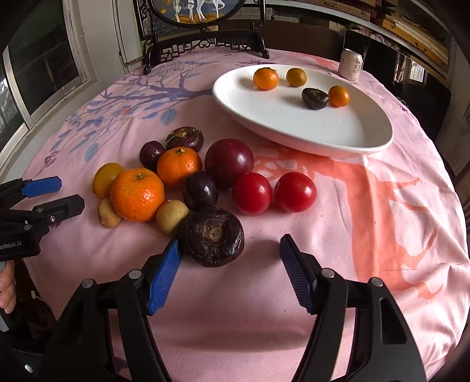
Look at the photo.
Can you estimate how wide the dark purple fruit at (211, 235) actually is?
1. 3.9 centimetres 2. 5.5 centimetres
1. 3.9 centimetres
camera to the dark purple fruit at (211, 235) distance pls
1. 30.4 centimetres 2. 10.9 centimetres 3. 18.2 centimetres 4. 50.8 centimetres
2. 10.9 centimetres
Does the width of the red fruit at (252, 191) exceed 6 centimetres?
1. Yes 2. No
2. No
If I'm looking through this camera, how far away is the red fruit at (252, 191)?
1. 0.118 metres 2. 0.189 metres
1. 0.118 metres
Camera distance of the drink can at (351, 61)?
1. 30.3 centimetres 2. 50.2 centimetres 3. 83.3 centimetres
1. 30.3 centimetres
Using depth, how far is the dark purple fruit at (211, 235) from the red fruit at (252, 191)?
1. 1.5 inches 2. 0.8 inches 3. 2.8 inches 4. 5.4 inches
1. 1.5 inches
